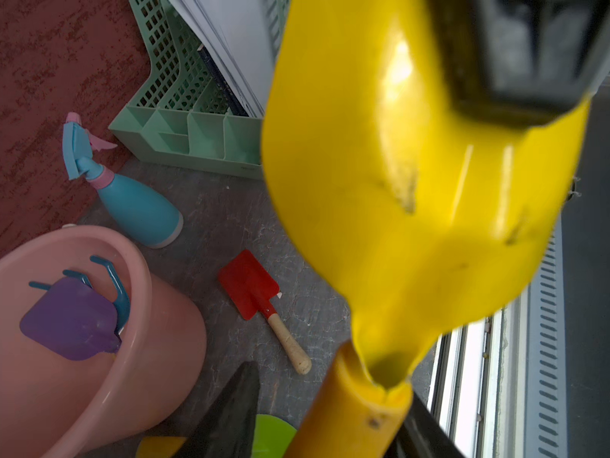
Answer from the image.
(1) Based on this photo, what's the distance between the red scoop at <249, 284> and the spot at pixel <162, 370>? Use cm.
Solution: around 15.6 centimeters
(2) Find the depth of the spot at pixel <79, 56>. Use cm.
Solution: around 51.3 centimeters
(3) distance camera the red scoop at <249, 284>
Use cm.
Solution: around 41.9 centimeters
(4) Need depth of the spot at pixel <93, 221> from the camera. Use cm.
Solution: around 54.7 centimeters
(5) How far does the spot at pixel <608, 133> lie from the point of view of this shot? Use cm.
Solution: around 43.3 centimeters
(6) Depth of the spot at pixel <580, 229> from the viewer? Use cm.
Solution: around 36.9 centimeters
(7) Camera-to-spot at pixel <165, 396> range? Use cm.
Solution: around 30.6 centimeters
